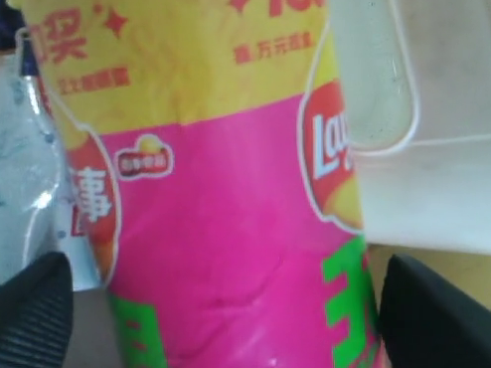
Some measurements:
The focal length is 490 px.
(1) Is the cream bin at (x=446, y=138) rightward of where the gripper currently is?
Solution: yes
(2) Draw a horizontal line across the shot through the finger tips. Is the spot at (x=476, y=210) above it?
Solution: Yes.
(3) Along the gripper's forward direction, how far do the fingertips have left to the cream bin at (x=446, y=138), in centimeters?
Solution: The cream bin at (x=446, y=138): 1.1 centimeters.
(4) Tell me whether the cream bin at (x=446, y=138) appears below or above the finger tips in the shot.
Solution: In the shot, the cream bin at (x=446, y=138) is above the finger tips.
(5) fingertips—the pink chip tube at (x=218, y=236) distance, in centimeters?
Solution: The pink chip tube at (x=218, y=236) is 3.2 centimeters away.
